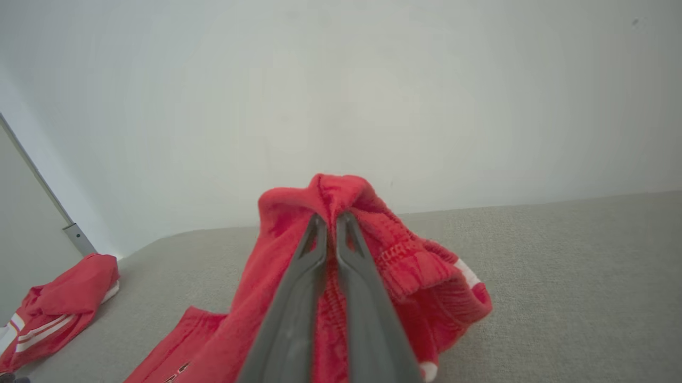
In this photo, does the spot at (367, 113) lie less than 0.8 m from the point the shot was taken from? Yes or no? Yes.
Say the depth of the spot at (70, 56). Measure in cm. 68.4 cm.
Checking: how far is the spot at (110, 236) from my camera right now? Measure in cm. 101.3 cm.
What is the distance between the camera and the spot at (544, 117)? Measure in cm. 44.6 cm.
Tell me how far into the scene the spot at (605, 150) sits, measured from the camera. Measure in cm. 43.7 cm.
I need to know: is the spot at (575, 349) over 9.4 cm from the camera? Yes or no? Yes.
